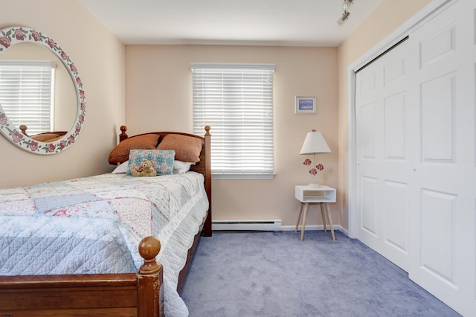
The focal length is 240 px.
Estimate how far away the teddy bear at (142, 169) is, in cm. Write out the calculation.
Edge pixels: (130, 169), (156, 169)
Physical span ~ 23.7 cm
Span in pixels = 156 - 130 = 26 px
Distance from the camera = focal length * physical span / span in pixels = 240 * 23.7 / 26 = 218.8 cm
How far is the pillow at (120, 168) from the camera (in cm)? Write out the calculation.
Edge pixels: (112, 171), (127, 171)
Physical span ~ 14.9 cm
Span in pixels = 127 - 112 = 15 px
Distance from the camera = focal length * physical span / span in pixels = 240 * 14.9 / 15 = 238.4 cm
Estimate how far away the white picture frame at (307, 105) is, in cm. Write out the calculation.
Edge pixels: (295, 104), (316, 104)
Physical span ~ 27.5 cm
Span in pixels = 316 - 295 = 21 px
Distance from the camera = focal length * physical span / span in pixels = 240 * 27.5 / 21 = 314.3 cm
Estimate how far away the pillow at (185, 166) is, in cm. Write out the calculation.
Edge pixels: (173, 162), (195, 164)
Physical span ~ 22.9 cm
Span in pixels = sqrt((195 - 173)**2 + (164 - 162)**2) = 22 px
Distance from the camera = focal length * physical span / span in pixels = 240 * 22.9 / 22 = 249.8 cm
